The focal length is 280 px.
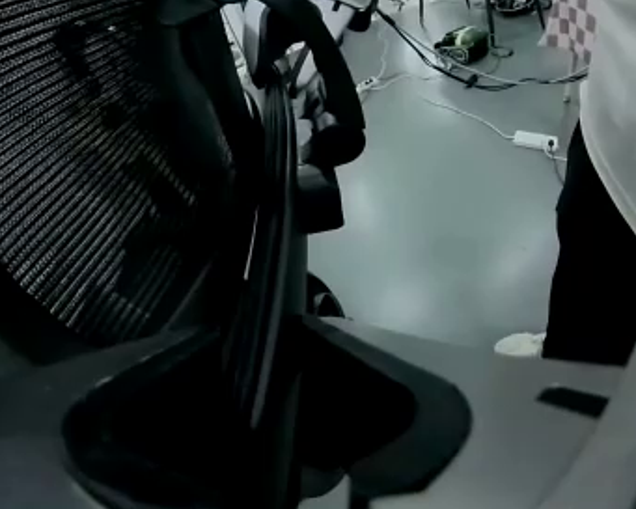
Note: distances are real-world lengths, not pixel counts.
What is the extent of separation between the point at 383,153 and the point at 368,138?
190mm

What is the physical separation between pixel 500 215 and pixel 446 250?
0.959 feet

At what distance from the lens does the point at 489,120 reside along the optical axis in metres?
1.416

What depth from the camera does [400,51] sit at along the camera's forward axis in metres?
2.185

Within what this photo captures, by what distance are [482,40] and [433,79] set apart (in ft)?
1.691

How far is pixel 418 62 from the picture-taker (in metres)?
1.961

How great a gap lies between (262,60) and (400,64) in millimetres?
2431

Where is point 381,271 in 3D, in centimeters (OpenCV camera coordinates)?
(26.5, 7.4, 122.5)

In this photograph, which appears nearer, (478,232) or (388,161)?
(478,232)

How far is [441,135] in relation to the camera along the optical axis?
149.4 centimetres

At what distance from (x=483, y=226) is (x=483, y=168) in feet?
1.104

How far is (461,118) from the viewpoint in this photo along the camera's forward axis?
1501mm

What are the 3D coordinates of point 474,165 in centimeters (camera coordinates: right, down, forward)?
(80.0, -40.3, 132.3)

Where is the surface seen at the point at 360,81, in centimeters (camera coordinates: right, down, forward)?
(42.7, -143.8, 211.3)

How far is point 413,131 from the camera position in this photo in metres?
1.584

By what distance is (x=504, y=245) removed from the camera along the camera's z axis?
3.613 ft

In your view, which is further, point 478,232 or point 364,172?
point 364,172

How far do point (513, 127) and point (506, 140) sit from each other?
0.116m

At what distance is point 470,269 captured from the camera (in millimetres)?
1106

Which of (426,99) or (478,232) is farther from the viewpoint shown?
(426,99)

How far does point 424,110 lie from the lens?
164.2 centimetres
